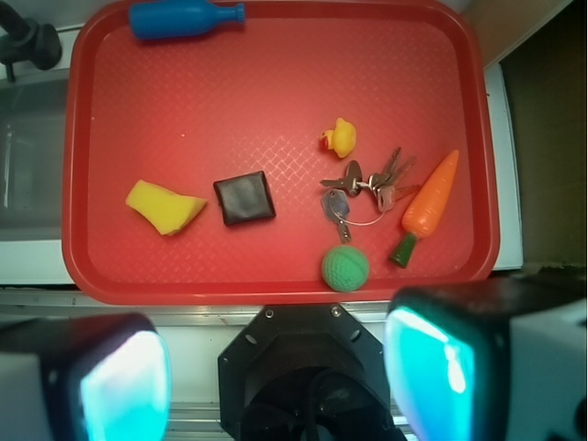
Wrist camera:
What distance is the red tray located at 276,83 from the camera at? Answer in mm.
roughly 313 mm
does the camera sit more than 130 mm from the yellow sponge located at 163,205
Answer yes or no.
yes
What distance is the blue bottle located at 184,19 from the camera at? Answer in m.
roughly 0.292 m
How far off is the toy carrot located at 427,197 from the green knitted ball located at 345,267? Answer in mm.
roughly 108 mm
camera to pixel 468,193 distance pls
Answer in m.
roughly 0.309 m
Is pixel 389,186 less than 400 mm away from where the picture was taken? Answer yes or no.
yes
